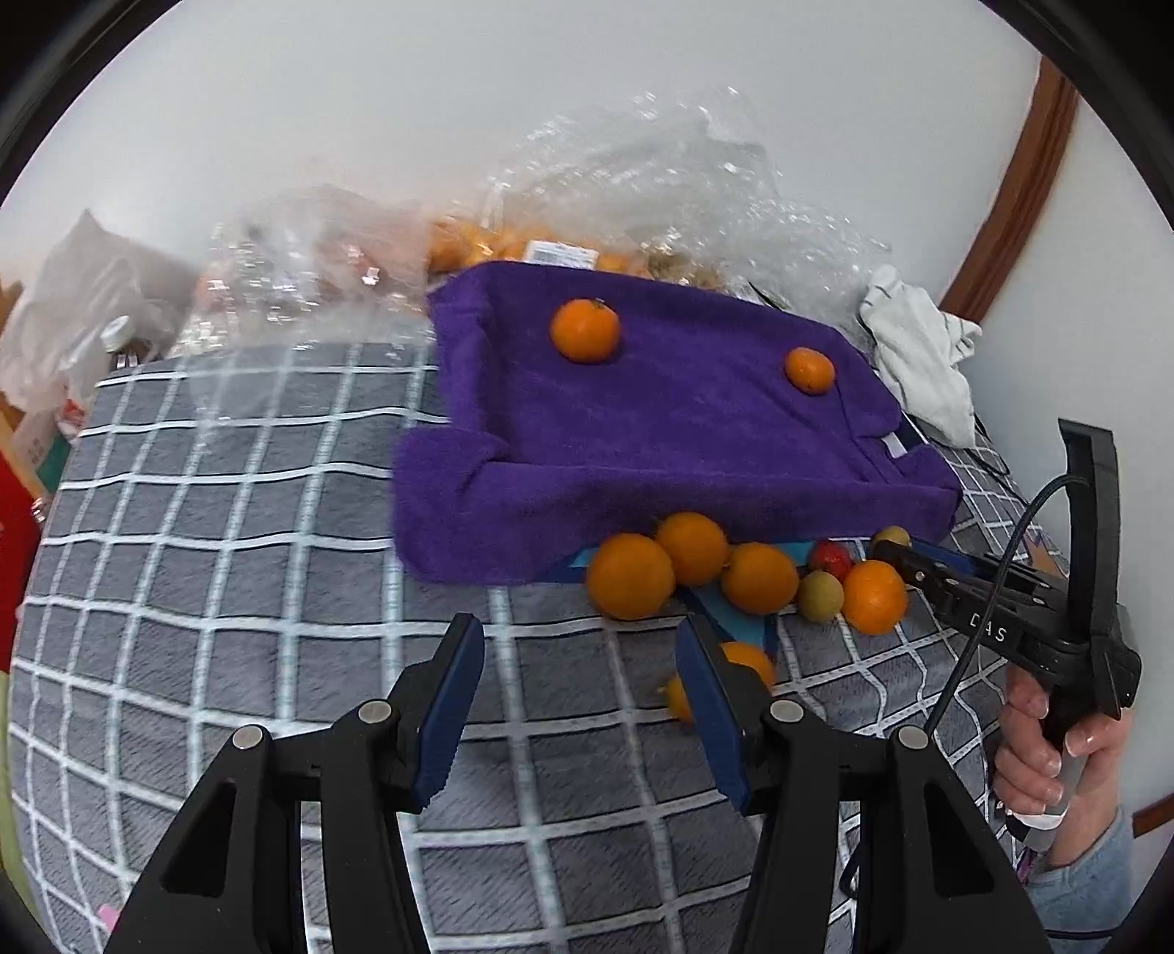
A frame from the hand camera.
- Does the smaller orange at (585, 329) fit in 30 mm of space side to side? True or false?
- false
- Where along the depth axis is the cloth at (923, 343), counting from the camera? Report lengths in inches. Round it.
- approximately 13 in
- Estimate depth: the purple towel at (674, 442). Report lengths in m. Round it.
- approximately 0.25 m
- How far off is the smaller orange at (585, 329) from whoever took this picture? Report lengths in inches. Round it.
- approximately 10 in
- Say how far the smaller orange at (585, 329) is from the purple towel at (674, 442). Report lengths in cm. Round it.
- approximately 9 cm
